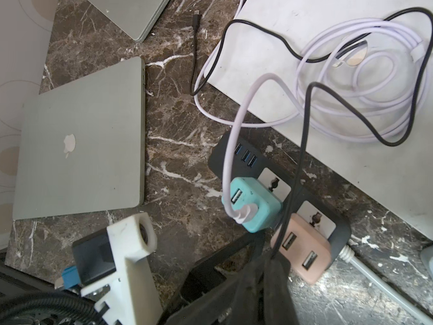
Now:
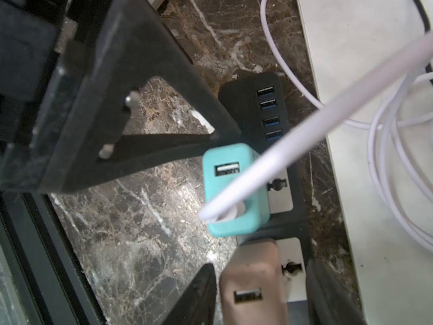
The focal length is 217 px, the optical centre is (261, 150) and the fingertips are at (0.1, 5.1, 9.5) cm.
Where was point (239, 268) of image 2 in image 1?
[281, 237]
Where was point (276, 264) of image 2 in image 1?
[303, 223]
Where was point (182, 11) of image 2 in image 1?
[159, 148]
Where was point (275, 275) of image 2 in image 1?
[306, 229]
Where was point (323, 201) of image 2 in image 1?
[314, 170]
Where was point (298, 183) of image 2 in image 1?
[287, 173]
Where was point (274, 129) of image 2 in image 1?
[250, 158]
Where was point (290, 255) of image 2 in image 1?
[309, 213]
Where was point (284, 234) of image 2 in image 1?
[298, 205]
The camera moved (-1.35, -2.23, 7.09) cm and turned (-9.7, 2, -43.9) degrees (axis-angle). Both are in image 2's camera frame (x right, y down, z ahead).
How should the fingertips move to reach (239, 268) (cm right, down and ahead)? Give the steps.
In image 1: (281, 237)
Lens distortion: small
Without the rotation = (281, 237) rotated by (9.7, -2, 43.9) degrees = (224, 188)
Shift in y = 188 − 268 = -80 px
Pixels from centre = 188 − 150 = 38 px
Depth = (focal length × move down − pixels from centre × move ahead) ÷ shift = (217 × (-2.23) − 38 × 7.09) ÷ (-80) = (-483.91 − 269.42) ÷ (-80) = -753.33 ÷ (-80) = 9.4 cm
Right of the camera ≈ -1.0 cm
Down from the camera ≈ 4.8 cm
From the fingertips = (right, down, depth) − fingertips = (-1.0, 4.8, 9.4) − (0.1, 5.1, 9.5) = (-1.1, -0.3, -0.1) cm
Would the fingertips close on that exact spot? yes
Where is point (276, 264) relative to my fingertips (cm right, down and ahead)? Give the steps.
In image 1: (303, 223)
Lens distortion: small
Without the rotation = (303, 223) rotated by (9.7, -2, 43.9) degrees = (248, 193)
Shift in y = 193 − 264 = -71 px
Pixels from centre = 193 − 150 = 43 px
Depth = (focal length × move down − pixels from centre × move ahead) ÷ shift = (217 × (-2.23) − 43 × 7.09) ÷ (-71) = (-483.91 − 304.87) ÷ (-71) = -788.78 ÷ (-71) = 11.1 cm
Right of the camera ≈ 0.8 cm
Down from the camera ≈ 5.4 cm
From the fingertips = (right, down, depth) − fingertips = (0.8, 5.4, 11.1) − (0.1, 5.1, 9.5) = (0.7, 0.3, 1.6) cm
Would the fingertips close on that exact spot? maybe
